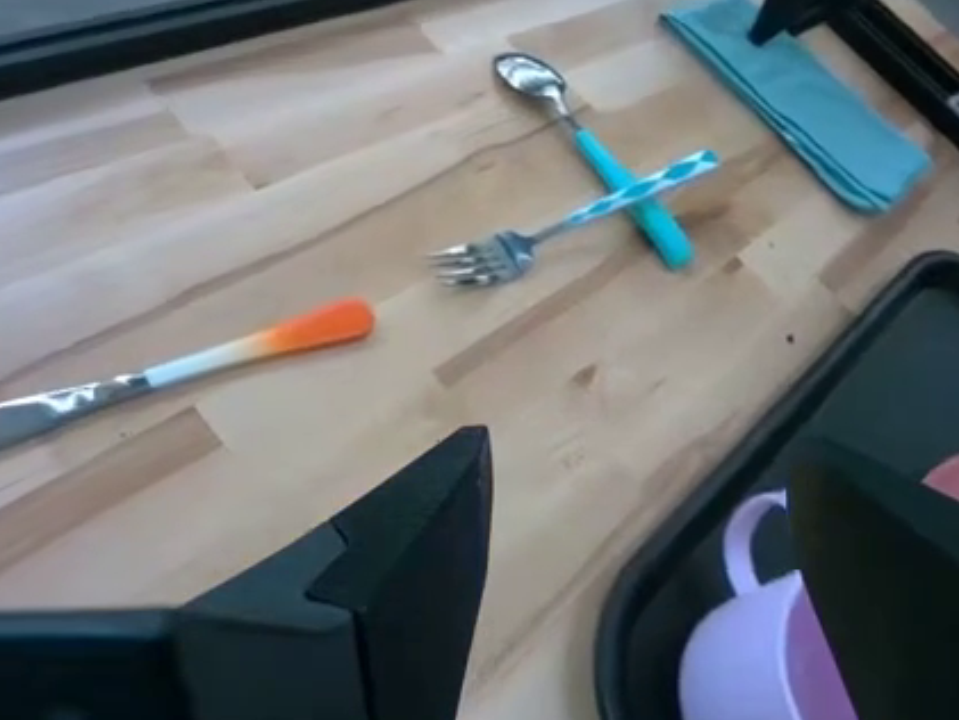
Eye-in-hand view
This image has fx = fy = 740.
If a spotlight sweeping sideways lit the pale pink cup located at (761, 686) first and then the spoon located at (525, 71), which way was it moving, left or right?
left
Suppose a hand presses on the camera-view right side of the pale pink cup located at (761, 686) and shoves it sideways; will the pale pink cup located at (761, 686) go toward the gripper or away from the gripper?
toward the gripper
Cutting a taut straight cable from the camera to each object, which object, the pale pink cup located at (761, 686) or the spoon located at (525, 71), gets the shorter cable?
the pale pink cup
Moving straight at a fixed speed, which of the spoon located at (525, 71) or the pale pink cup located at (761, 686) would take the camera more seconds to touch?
the spoon
